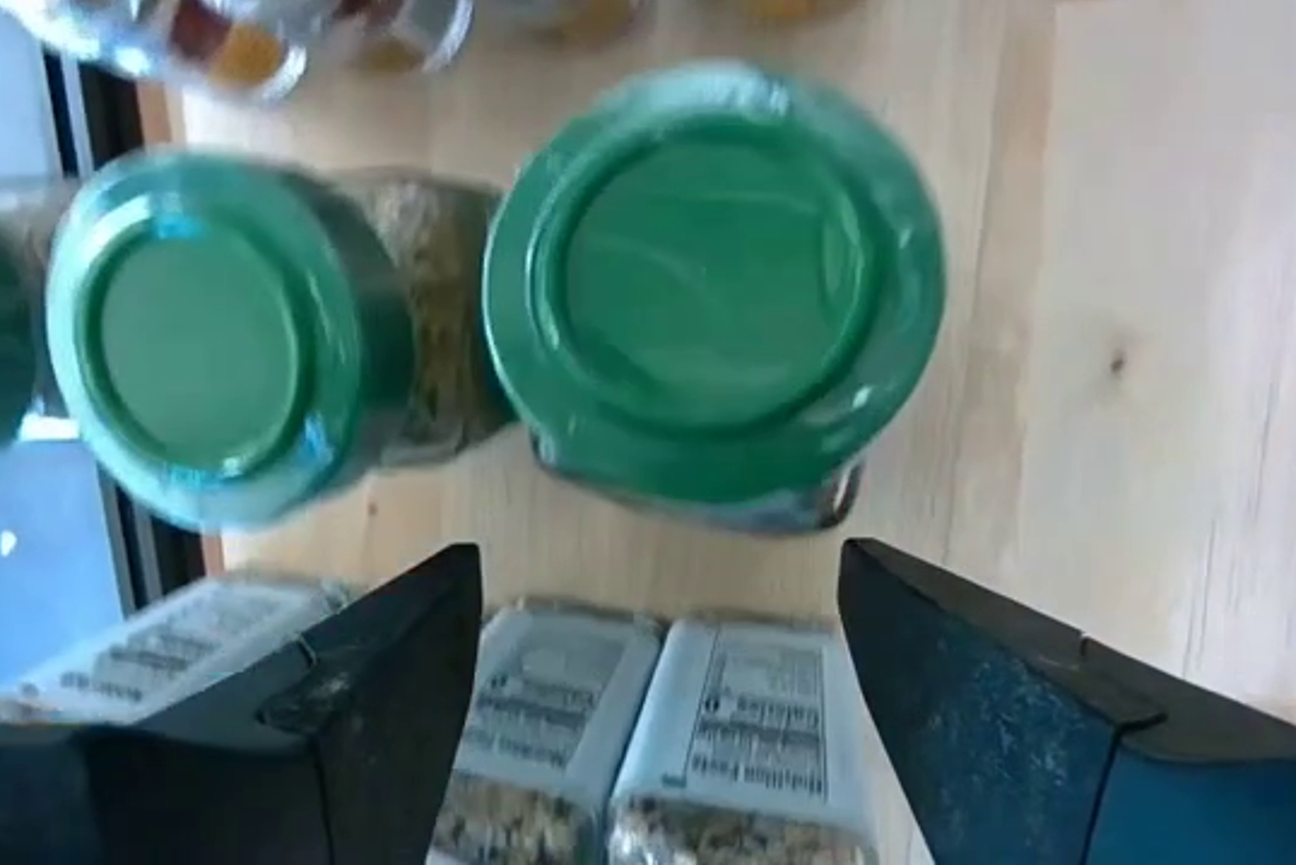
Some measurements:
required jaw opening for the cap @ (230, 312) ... 4.3 centimetres
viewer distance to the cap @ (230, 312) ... 8.7 centimetres
